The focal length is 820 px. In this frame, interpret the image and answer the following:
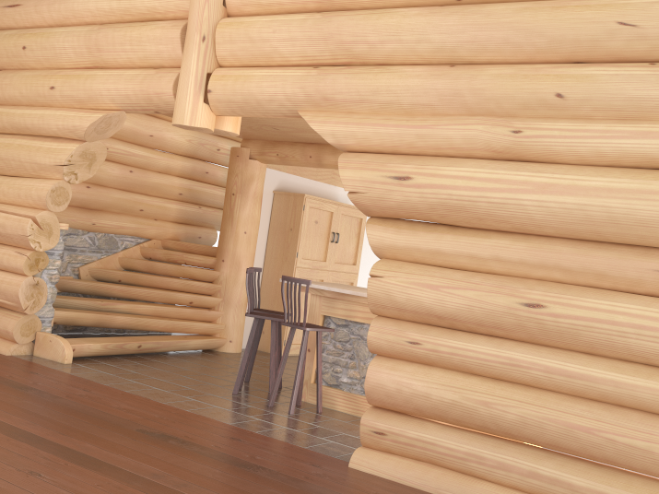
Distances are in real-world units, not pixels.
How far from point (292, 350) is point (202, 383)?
3418 millimetres

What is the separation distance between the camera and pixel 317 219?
12390 millimetres

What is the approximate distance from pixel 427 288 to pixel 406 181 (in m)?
0.83

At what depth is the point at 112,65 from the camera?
8512 mm

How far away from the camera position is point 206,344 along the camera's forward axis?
1114cm

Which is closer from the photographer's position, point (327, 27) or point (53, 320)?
point (327, 27)

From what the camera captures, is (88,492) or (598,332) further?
(598,332)

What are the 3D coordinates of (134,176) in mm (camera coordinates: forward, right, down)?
(11575, -2776, -1001)

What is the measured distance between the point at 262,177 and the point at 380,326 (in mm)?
5720

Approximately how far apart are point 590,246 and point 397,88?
194 centimetres

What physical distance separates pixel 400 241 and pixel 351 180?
0.63 m

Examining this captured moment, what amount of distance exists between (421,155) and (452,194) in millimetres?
571

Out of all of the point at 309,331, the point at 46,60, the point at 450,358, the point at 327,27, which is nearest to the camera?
the point at 450,358

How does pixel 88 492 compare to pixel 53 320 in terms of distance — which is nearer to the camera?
pixel 88 492

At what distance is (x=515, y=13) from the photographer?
595 cm

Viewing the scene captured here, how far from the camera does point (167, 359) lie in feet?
33.2

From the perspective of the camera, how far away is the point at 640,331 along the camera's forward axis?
526 cm

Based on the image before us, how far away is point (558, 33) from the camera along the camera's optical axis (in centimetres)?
577

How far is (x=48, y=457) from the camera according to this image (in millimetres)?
5396

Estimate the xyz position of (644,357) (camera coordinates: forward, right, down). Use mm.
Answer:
(5298, 2032, 710)

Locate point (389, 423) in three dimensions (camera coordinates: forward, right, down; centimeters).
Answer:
(624, 46, 135)

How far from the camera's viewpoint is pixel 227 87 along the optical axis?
7.42m

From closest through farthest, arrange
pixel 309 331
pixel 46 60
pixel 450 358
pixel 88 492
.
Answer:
pixel 88 492, pixel 450 358, pixel 309 331, pixel 46 60
